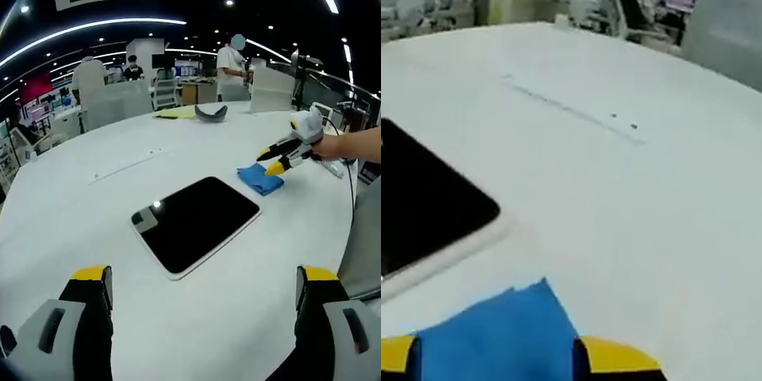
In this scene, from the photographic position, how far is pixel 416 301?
0.539 ft

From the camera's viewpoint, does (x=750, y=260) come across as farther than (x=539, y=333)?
Yes

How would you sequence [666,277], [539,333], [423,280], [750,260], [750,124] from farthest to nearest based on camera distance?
[750,124]
[750,260]
[666,277]
[423,280]
[539,333]

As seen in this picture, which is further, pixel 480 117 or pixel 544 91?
pixel 544 91

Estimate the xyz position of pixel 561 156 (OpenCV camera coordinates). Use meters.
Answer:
(-0.009, -0.032, 0.318)

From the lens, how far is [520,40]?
776 mm

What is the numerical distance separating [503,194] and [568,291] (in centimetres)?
10.2

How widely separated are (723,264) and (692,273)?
0.110 ft

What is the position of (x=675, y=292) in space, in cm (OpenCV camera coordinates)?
(7.1, 6.5, 20.3)

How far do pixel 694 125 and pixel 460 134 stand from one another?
0.32 meters

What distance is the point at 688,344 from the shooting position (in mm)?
173

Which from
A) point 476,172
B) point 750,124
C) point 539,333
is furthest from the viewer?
point 750,124

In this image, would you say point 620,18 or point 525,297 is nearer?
point 525,297

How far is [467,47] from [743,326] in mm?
727

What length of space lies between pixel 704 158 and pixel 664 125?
0.265ft

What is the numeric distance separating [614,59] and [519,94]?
34.9 centimetres

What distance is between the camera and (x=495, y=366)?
13.6 centimetres

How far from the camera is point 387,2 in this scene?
11.475ft

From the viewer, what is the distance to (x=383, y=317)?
0.15 meters

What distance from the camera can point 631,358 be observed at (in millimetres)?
91

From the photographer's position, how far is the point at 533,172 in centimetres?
28.9

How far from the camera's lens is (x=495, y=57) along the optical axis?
614 millimetres

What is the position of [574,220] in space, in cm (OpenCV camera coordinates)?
(0.2, 2.3, 24.5)
